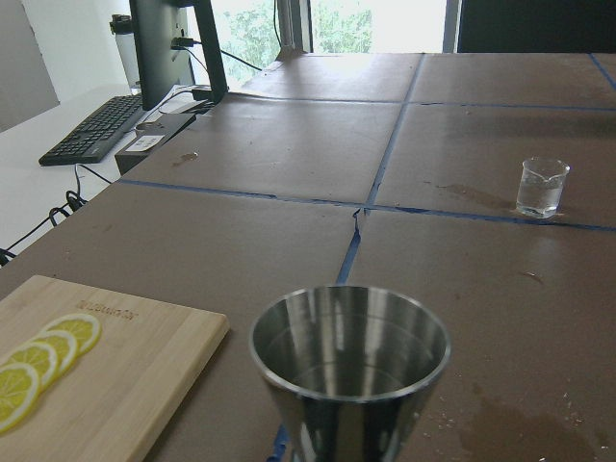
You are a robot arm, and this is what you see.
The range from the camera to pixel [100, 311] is 43.0 cm.
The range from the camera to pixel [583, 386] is 34.7 cm.
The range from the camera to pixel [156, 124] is 100.0 cm.
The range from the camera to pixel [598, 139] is 70.3 cm.
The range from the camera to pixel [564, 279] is 44.7 cm.
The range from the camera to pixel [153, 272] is 50.4 cm.
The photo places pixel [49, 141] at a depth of 113.8 cm.
